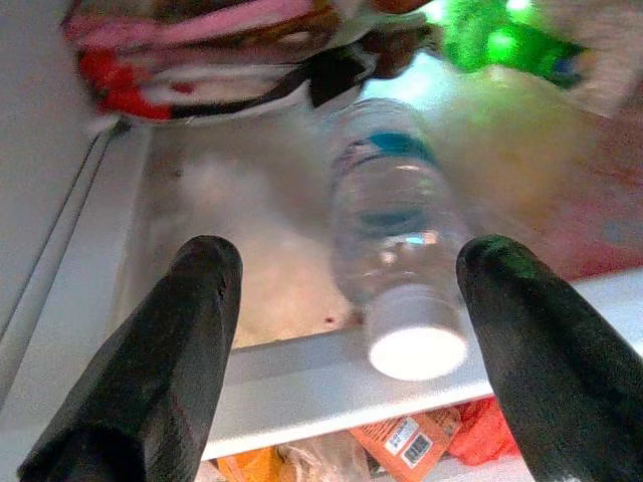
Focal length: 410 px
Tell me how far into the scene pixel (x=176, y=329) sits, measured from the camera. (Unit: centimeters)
6.5 centimeters.

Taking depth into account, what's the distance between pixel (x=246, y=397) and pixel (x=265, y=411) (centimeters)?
They're about 0.8 centimeters apart.

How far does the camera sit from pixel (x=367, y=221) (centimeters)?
14.2 centimeters from the camera.

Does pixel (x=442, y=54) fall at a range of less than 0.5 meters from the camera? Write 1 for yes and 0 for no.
1

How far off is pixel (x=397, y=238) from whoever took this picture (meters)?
The camera is 0.132 meters from pixel (x=397, y=238).

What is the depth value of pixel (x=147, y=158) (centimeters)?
Around 25.9 centimeters.

